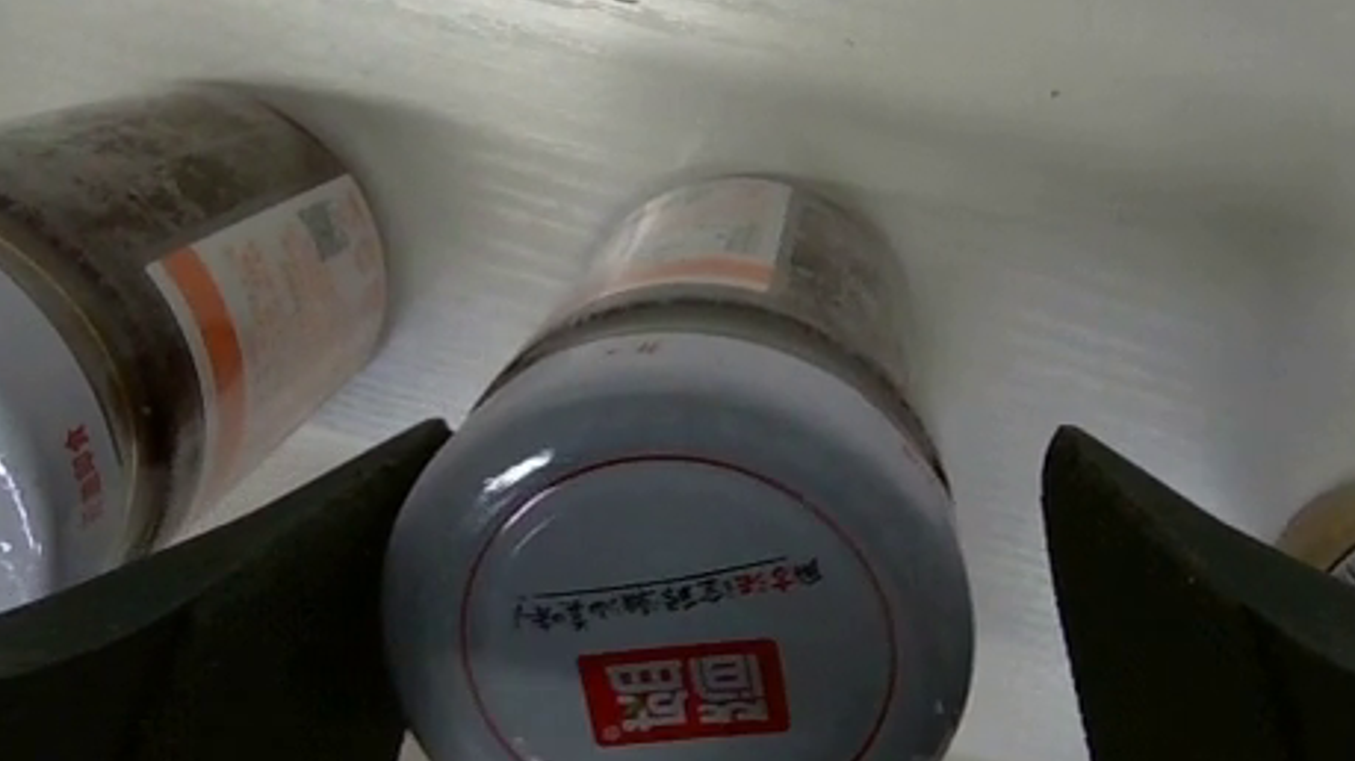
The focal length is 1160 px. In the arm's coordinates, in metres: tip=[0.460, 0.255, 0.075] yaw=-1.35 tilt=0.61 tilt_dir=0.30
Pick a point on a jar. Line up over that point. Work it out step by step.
Jar: pixel (680, 594)
Spot straight below the gripper: (748, 452)
Error right in the picture ≈ -0.003 m
Error up in the picture ≈ 0.001 m
Picture right, in the arm's axes = (cos(yaw), sin(yaw)) = (cos(-1.35), sin(-1.35)) = (0.219, -0.976)
Picture up, in the arm's axes = (-sin(yaw), cos(yaw)) = (0.976, 0.219)
Move = error right * picture right + error up * picture up = -0.003 * (0.219, -0.976) + 0.001 * (0.976, 0.219) = (0.000, 0.003) m
Target = tip + move = (0.460, 0.255) + (0.000, 0.003) = (0.460, 0.258) m
Length of the move = sqrt(0.000^2 + 0.003^2) = 0.003 m
Already lined up (within 0.02 m)? 0.003 < 0.02, so yes
